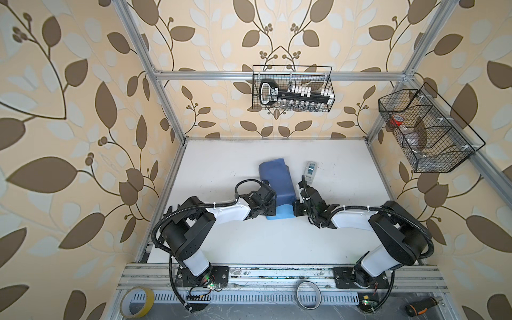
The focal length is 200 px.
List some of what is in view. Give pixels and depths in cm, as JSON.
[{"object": "aluminium base rail", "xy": [280, 278], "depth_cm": 76.4}, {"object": "grey ring on rail", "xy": [308, 295], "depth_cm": 72.2}]
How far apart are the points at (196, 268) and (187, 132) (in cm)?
86.2
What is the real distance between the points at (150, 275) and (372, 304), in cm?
84.5
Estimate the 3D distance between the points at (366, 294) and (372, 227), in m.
0.422
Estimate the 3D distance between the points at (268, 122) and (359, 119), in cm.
53.5
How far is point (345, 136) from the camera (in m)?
1.256
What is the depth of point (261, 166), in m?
1.010
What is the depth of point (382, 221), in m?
0.474
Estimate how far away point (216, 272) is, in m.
0.756
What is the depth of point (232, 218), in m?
0.583
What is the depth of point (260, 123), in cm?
117.5
